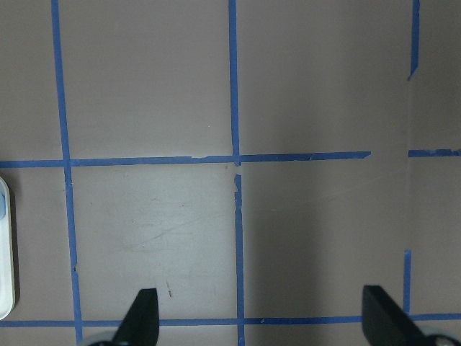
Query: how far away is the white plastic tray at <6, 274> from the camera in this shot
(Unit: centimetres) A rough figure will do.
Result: Estimated at 48 cm.
